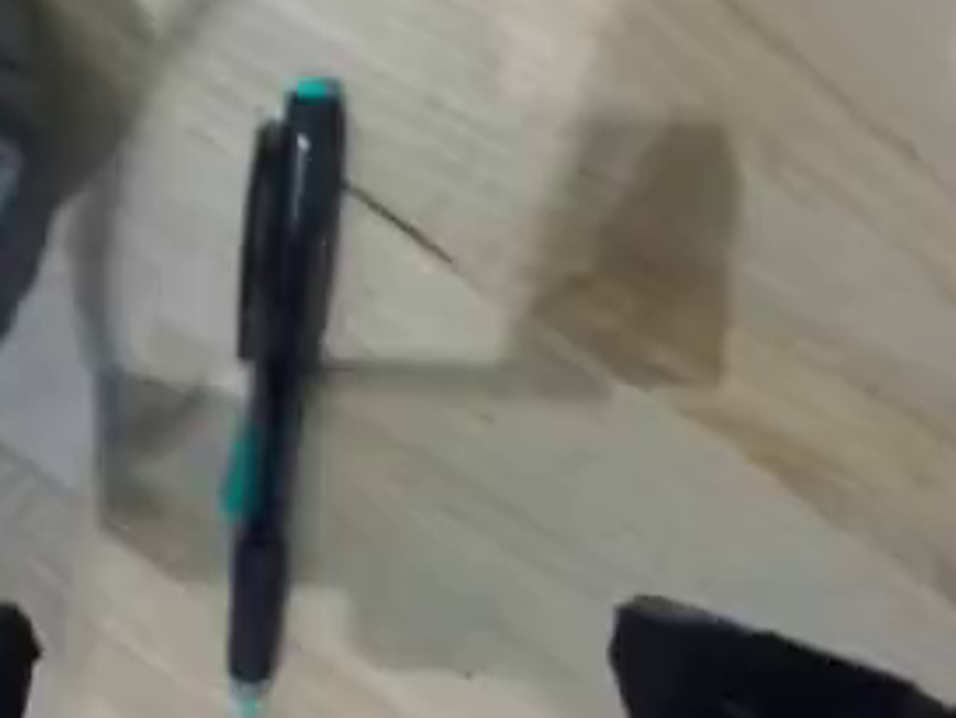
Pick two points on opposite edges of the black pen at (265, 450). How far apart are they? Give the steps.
True span ≈ 14.0 cm
Opposite edges: (237, 711), (307, 81)
Span in the image = √((307 - 237)² + (711 - 81)²) = 634 px
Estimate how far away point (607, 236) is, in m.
0.244
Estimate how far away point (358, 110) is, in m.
0.242
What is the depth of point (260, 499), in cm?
27.2
